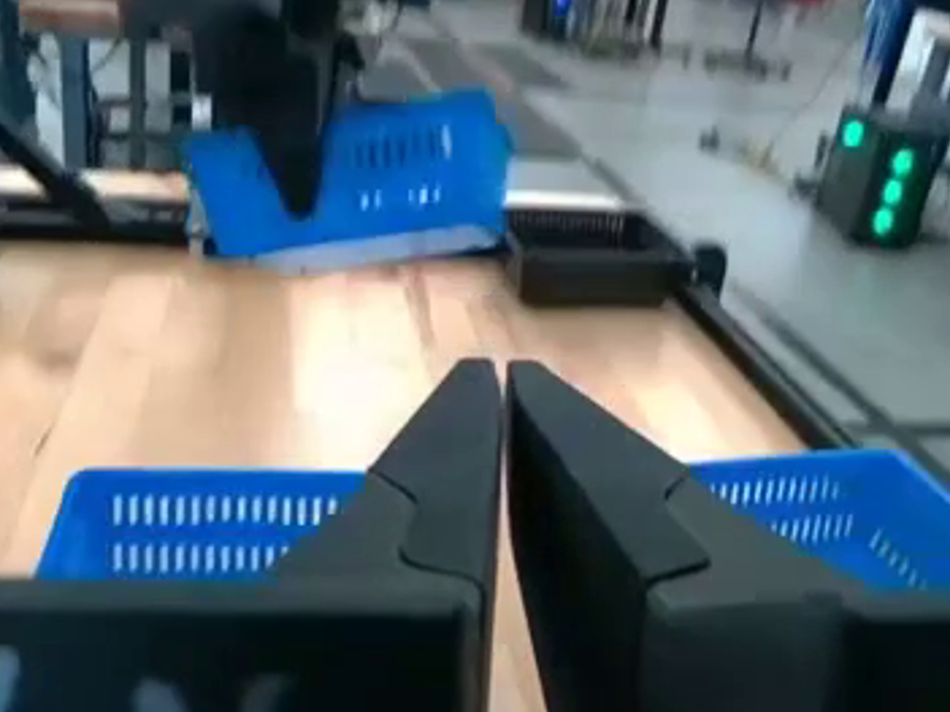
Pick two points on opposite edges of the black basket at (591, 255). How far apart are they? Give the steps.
Real size ≈ 15.2 cm
Edges: (510, 257), (683, 257)
Size in the image = 683 - 510 = 173 px
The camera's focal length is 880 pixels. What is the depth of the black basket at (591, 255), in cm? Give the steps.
Depth = focal length · real size / size in the image = 880 · 15.2 / 173 = 77.3 cm
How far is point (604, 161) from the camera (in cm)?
428.3
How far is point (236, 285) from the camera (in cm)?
71.6
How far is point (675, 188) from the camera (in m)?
4.00
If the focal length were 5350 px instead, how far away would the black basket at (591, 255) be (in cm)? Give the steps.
Depth = focal length · real size / size in the image = 5350 · 15.2 / 173 = 470.1 cm
